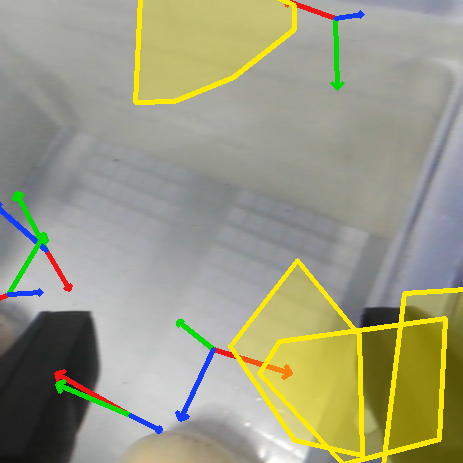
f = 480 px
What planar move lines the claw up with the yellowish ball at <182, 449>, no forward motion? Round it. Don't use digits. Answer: one inch left; six inches down
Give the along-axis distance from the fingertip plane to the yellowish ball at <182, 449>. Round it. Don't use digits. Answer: four inches
